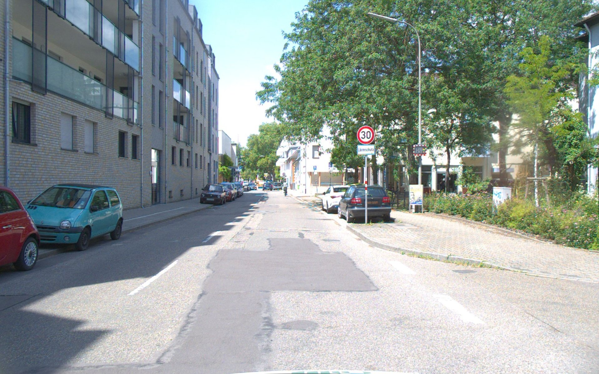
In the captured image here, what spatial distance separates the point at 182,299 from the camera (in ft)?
22.2

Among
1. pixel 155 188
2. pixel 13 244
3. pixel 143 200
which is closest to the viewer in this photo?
pixel 13 244

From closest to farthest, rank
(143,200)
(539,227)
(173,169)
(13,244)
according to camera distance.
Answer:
(13,244), (539,227), (143,200), (173,169)

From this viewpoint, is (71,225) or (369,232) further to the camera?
(369,232)

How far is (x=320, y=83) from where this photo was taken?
30.0 m

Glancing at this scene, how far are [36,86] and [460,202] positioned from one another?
628 inches

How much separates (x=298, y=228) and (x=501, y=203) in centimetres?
687

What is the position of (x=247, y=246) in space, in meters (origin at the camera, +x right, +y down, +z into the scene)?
(-1.36, 1.43, 12.12)

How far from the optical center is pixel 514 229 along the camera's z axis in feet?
48.9

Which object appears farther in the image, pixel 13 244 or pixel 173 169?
pixel 173 169

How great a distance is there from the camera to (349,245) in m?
12.6

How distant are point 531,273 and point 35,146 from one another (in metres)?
14.5

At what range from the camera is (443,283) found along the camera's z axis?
783 centimetres

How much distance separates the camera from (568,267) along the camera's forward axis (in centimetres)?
929

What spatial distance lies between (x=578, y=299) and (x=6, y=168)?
46.8 ft

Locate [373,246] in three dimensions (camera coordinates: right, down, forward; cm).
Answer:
(176, 152, 1288)

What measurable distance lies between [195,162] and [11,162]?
29236 millimetres

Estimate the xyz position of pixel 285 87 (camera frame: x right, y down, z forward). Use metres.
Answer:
(-1.16, -5.62, 30.62)

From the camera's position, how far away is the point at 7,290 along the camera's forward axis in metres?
7.44

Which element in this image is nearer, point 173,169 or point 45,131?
point 45,131

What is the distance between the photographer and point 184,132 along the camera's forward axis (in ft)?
129

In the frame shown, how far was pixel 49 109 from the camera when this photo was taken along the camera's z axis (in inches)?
663

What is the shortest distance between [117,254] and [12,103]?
21.7 feet
